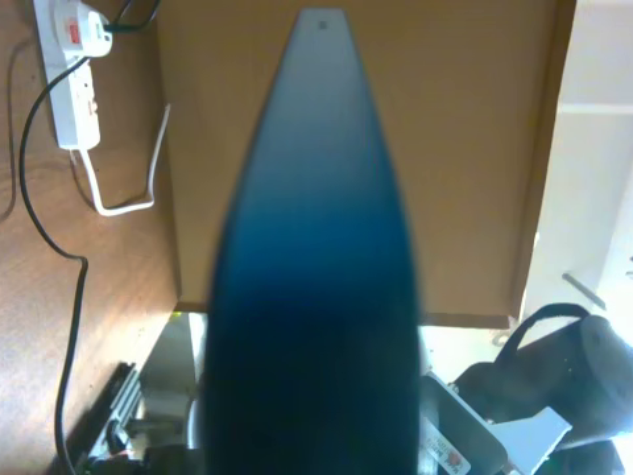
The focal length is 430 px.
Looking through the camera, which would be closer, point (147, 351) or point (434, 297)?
point (147, 351)

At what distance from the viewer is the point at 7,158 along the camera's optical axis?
1.327 feet

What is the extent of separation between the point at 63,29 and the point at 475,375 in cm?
50.0

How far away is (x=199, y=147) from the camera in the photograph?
903 mm

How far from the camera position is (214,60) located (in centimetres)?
85.2

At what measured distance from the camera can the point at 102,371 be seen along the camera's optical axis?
0.604 meters

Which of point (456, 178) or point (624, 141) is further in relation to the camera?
point (624, 141)

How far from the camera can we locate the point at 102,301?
604 mm

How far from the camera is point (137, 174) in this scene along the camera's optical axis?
0.735m

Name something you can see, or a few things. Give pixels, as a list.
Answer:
- phone (314, 251)

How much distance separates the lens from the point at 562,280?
2.765 metres

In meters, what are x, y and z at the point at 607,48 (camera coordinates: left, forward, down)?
(-1.452, 2.099, -0.945)

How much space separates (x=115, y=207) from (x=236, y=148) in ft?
1.067

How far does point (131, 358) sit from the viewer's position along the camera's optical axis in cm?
70.8

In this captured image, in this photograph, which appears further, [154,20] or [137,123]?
[154,20]

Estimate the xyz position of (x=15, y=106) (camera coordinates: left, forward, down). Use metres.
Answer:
(0.294, 0.418, -0.128)

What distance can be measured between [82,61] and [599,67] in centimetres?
246.1

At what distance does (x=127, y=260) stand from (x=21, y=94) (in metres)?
0.322
